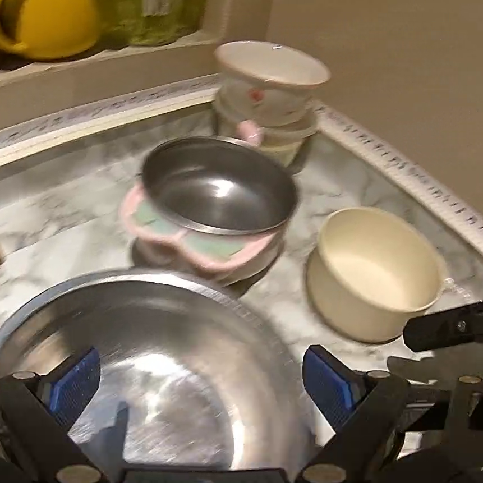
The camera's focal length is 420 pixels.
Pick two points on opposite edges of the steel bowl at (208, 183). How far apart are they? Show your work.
True size: about 12.2 cm
Edges: (141, 178), (297, 194)
Size in pixels = sqrt((297 - 141)^2 + (194 - 178)^2) = 157 px
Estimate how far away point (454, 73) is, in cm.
31.4
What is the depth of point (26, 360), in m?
0.238
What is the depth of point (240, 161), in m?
0.364
